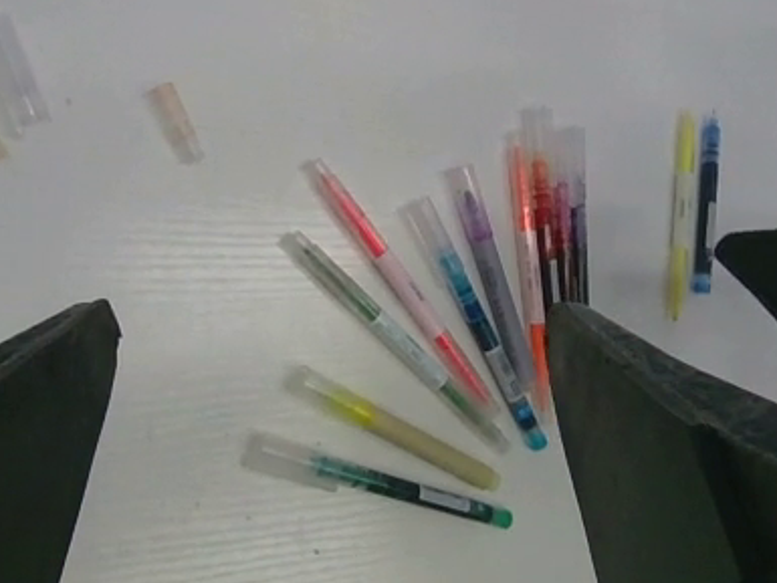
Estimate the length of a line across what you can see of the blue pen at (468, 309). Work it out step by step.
Physical size ~ 14.0 cm
Opposite edges: (414, 201), (538, 448)
Size in the image = sqrt((538 - 414)**2 + (448 - 201)**2) = 276 px
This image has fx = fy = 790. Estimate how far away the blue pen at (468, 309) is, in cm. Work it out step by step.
Depth = focal length * physical size / size in the image = 790 * 14.0 / 276 = 40.1 cm
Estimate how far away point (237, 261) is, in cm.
33.0
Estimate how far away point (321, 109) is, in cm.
36.1
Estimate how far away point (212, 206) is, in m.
0.328
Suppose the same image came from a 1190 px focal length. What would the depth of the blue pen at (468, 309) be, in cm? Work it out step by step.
Depth = focal length * physical size / size in the image = 1190 * 14.0 / 276 = 60.4 cm
